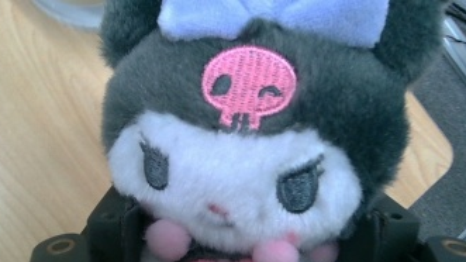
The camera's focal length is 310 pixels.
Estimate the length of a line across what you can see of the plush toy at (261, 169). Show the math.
True size ≈ 6.8 cm
Edge pixels: (110, 169), (396, 169)
Apparent size = 396 - 110 = 286 px
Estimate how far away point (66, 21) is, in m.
0.279
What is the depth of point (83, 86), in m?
0.290
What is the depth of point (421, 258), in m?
0.068
